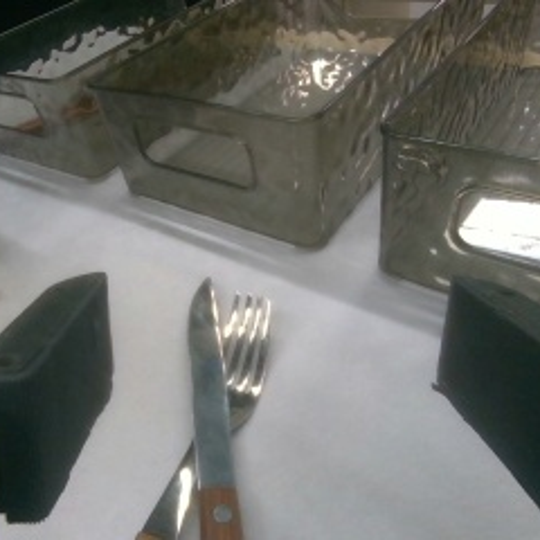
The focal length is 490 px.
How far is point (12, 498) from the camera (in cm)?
6.8
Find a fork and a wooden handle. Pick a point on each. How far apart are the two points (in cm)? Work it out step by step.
Fork: pixel (246, 338), depth ≈ 22.4 cm
Wooden handle: pixel (219, 514), depth ≈ 16.1 cm
Offset in the image plane ≈ 5.1 cm
Depth offset = 22.4 − 16.1 = 6.3 cm
Distance = √(offset in the image plane² + depth offset²) = √(5.1² + 6.3²) = 8.1 cm
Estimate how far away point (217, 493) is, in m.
0.17
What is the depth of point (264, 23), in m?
0.41
